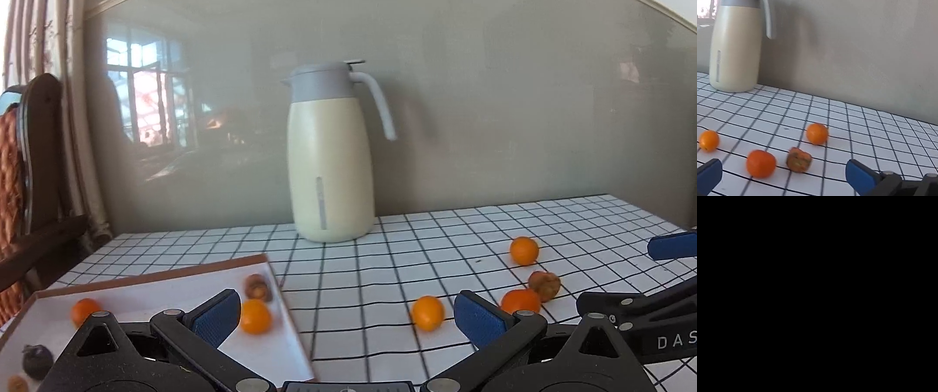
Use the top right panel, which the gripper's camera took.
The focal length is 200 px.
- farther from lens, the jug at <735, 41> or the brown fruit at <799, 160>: the jug
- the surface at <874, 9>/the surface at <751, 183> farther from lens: the surface at <874, 9>
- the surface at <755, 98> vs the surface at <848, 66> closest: the surface at <755, 98>
